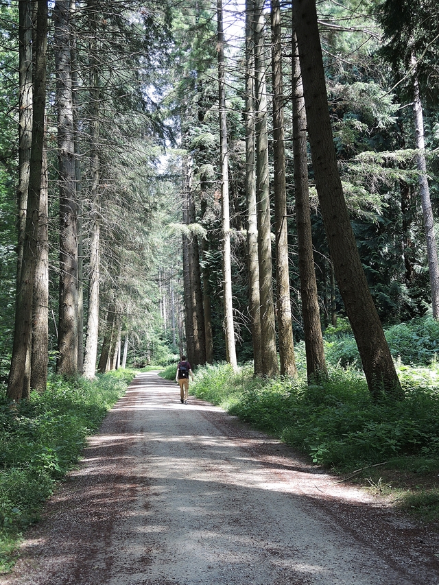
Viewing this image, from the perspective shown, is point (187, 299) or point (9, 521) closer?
point (9, 521)

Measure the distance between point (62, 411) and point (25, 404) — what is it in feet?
3.20

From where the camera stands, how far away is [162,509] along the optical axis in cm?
486

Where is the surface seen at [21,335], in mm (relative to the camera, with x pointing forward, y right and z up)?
(9453, -4075, -876)

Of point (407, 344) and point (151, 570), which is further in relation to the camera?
point (407, 344)

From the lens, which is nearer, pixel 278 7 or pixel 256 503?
pixel 256 503

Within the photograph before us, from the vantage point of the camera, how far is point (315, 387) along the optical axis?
32.5ft

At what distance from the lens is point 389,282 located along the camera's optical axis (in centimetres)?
2252

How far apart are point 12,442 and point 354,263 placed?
630cm

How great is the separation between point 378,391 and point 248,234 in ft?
31.6

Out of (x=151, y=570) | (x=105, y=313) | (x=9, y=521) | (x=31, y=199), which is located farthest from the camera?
(x=105, y=313)

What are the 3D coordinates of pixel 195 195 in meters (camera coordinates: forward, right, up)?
(22.66, -1.20, 4.77)

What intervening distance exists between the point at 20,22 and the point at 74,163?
5.25 meters

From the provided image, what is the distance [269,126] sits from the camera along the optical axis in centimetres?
1702

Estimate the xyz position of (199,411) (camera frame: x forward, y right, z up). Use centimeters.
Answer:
(1346, -59, -348)

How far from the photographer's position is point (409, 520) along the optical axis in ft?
14.8

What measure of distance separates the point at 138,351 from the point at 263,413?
6086 centimetres

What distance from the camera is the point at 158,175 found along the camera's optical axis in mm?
22547

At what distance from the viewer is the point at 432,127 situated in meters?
21.6

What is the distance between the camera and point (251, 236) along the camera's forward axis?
16.2 metres

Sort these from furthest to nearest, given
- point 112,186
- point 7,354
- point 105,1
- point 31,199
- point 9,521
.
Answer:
point 112,186 > point 7,354 > point 105,1 > point 31,199 > point 9,521

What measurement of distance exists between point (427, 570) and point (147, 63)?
1299 centimetres

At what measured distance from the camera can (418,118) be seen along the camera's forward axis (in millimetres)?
18922
